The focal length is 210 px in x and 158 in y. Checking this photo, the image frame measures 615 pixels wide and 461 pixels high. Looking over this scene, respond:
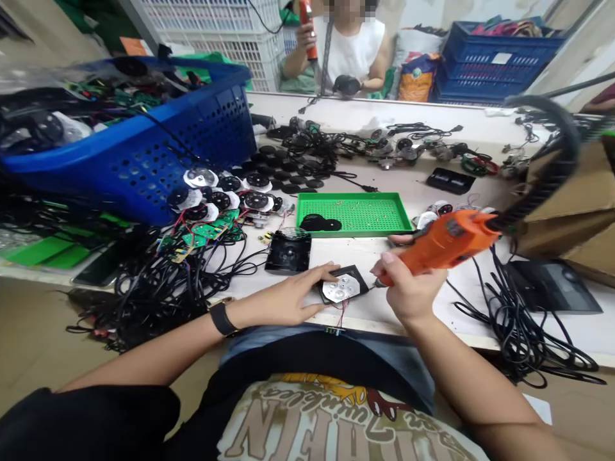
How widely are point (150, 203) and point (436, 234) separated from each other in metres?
0.489

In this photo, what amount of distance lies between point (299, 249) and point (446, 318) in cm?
30.4

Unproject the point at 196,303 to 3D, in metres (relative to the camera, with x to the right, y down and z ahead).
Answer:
(-0.181, 0.161, 0.363)

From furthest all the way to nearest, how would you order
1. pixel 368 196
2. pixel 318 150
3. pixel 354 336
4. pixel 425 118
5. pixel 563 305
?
pixel 425 118 > pixel 318 150 > pixel 368 196 > pixel 354 336 > pixel 563 305

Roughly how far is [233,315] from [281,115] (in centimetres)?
96.0

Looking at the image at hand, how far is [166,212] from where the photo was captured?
1.525 ft

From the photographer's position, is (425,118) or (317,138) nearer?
(317,138)

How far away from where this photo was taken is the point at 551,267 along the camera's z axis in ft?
0.989

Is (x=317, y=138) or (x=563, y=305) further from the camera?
(x=317, y=138)

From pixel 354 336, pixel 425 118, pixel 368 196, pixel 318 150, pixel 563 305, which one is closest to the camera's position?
pixel 563 305

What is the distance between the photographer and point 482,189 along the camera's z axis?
1.558 ft

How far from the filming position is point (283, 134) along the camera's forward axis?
724 millimetres

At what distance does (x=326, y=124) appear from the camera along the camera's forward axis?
802 millimetres

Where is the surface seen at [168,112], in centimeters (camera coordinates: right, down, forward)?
(-21.5, -24.5, 35.5)

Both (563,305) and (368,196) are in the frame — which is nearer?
(563,305)

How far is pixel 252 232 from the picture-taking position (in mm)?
469

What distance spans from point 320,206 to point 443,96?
217.2 centimetres

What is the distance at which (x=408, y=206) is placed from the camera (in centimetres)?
48.0

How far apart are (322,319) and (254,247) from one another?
0.225m

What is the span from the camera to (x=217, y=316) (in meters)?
0.274

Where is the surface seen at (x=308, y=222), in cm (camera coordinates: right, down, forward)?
(0.4, -2.5, 46.0)

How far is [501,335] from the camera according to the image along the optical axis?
27.9cm

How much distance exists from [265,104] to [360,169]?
670 mm
